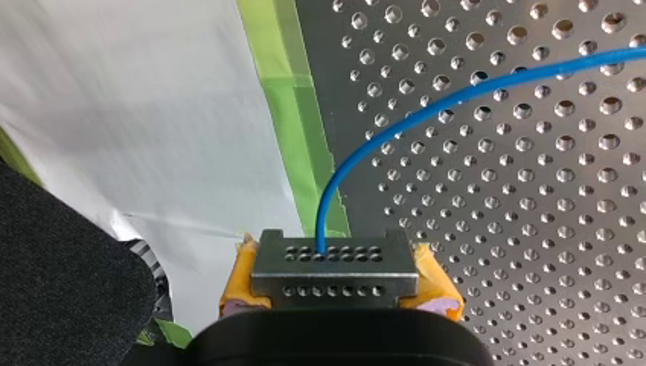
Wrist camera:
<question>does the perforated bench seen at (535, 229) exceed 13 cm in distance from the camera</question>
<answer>Yes.</answer>
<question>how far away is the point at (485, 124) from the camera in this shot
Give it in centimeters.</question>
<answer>25.6 cm.</answer>
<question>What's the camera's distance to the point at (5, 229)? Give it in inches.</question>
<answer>20.1 in.</answer>
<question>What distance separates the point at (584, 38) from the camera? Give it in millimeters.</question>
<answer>212 mm.</answer>
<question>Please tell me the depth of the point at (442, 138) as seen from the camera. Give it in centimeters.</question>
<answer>27.3 cm.</answer>
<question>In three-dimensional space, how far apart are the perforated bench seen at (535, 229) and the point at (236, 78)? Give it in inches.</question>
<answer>8.6 in.</answer>
